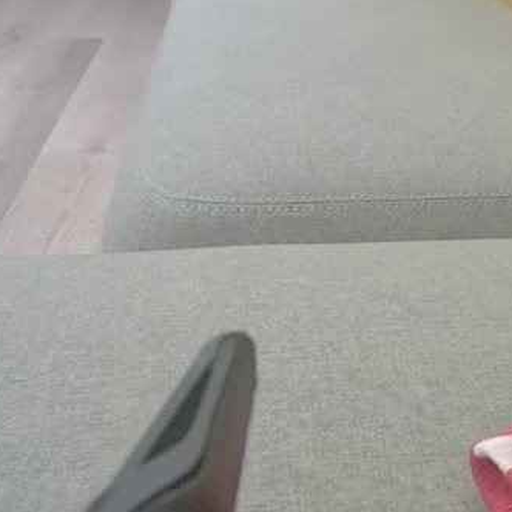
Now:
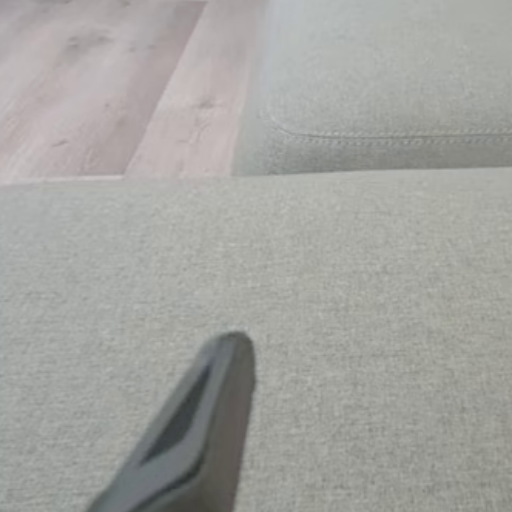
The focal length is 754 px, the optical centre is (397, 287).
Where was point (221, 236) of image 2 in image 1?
[53, 341]
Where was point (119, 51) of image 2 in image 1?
[4, 90]
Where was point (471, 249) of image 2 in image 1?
[355, 355]
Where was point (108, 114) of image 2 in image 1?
out of view
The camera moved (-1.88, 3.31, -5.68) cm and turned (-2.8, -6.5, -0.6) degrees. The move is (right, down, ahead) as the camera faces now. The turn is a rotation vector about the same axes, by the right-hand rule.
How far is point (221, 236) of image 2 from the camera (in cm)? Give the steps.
Match in image 1: (53, 341)
Lens distortion: small
Corrected for the turn = (53, 341) rotated by (2.8, 6.5, 0.6) degrees = (152, 299)
Disparity in x = 152 − 221 = -69 px
Pixels from centre = 152 − 397 = -245 px
Depth = (focal length × move right − pixels from centre × move ahead) ÷ disparity = (754 × (-1.88) − (-245) × (-5.68)) ÷ (-69) = (-1417.52 − 1391.6) ÷ (-69) = -2809.12 ÷ (-69) = 40.7 cm
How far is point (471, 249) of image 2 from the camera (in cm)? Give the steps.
Match in image 1: (355, 355)
Lens distortion: small
Corrected for the turn = (355, 355) rotated by (2.8, 6.5, 0.6) degrees = (440, 318)
Disparity in y = 318 − 249 = 69 px
Pixels from centre = 318 − 287 = 31 px
Depth = (focal length × move down − pixels from centre × move ahead) ÷ disparity = (754 × 3.31 − 31 × (-5.68)) ÷ 69 = (2495.74 − (-176.08)) ÷ 69 = 2671.82 ÷ 69 = 38.7 cm
